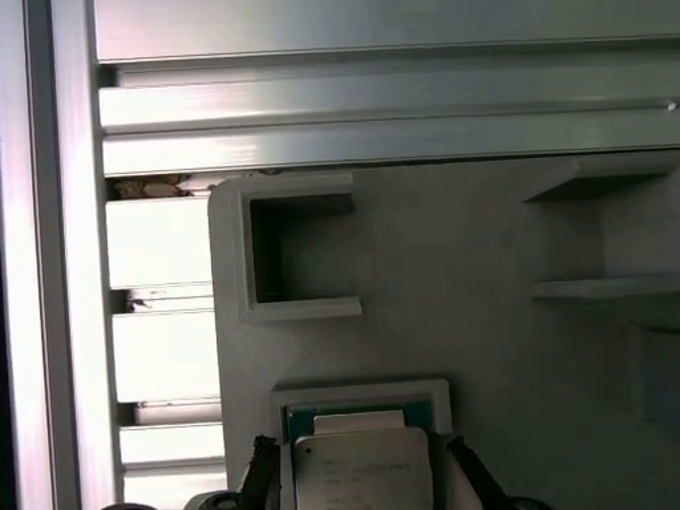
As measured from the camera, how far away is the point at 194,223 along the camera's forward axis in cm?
18.6

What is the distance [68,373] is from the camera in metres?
0.183

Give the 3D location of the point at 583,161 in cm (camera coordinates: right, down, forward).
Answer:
(6.7, -2.6, 14.6)

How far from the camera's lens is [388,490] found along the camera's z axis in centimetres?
16.1

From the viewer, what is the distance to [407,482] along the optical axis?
0.529ft

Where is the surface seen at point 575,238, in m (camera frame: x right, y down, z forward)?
(0.081, -0.006, 0.182)

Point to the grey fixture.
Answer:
(551,397)

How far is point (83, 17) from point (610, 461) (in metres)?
0.242

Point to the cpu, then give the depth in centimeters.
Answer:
(359, 496), 16.1 centimeters

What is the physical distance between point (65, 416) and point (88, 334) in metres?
0.031

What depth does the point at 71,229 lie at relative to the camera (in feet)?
0.607

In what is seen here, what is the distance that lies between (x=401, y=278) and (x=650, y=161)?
0.080m

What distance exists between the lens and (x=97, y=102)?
0.188 meters

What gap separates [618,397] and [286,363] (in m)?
0.116

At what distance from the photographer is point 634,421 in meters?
0.179

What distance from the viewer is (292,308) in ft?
0.463
